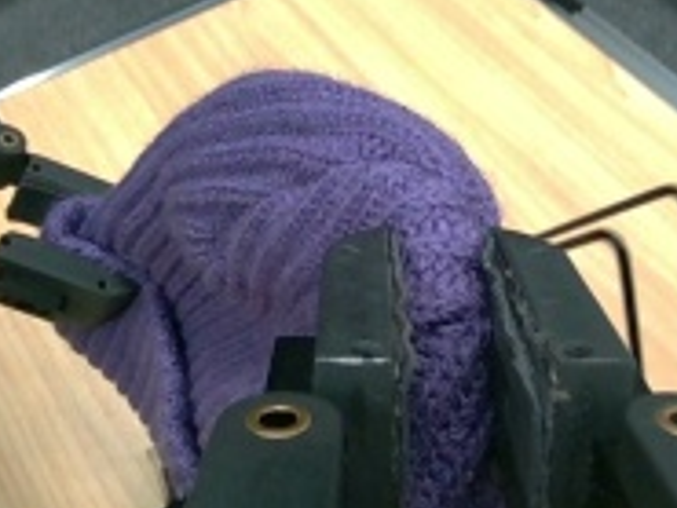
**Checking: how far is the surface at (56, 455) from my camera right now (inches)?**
About 14 in.

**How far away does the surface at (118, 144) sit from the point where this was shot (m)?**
About 0.46 m.

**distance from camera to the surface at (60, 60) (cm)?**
About 138 cm.

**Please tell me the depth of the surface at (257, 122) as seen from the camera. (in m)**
About 0.17 m.

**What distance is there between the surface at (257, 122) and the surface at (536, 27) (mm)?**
About 388 mm.

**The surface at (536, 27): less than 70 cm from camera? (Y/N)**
Y.

